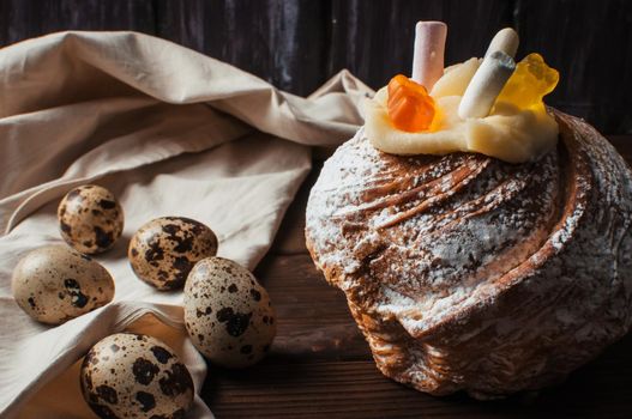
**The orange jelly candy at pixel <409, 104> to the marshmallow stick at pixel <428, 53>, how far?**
The vector from the orange jelly candy at pixel <409, 104> to the marshmallow stick at pixel <428, 53> has a length of 3.0 centimetres.

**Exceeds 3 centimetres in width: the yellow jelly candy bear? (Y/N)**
N

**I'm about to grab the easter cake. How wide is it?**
The true width of the easter cake is 11.2 centimetres.

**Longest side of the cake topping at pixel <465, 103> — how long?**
End to end, the cake topping at pixel <465, 103> spans about 5.8 centimetres.

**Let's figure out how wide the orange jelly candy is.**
The physical width of the orange jelly candy comes out to 1.4 centimetres.

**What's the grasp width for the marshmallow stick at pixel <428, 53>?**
For the marshmallow stick at pixel <428, 53>, the width is 0.9 centimetres.

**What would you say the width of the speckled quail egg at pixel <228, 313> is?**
The span of the speckled quail egg at pixel <228, 313> from edge to edge is 2.8 centimetres.

